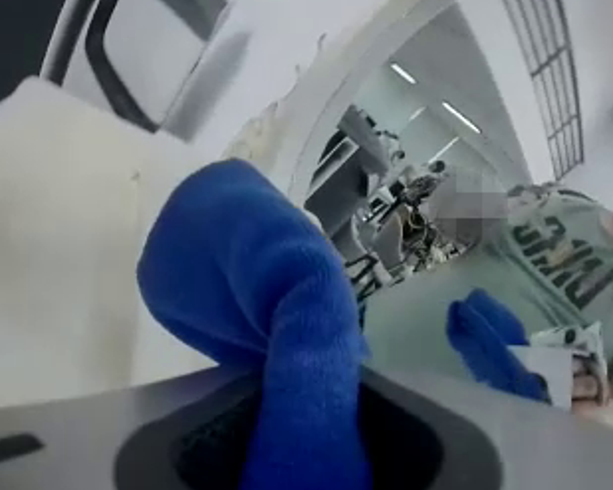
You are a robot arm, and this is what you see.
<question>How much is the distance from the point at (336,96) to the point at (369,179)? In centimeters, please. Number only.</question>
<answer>74.7</answer>
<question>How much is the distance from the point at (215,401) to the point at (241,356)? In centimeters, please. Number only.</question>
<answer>3.1</answer>
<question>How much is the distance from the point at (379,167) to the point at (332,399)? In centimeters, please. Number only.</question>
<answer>107.9</answer>
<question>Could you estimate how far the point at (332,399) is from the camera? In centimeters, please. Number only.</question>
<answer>7.6</answer>
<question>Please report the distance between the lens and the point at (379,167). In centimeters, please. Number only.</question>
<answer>106.9</answer>
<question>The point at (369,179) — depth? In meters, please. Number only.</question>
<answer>1.093</answer>
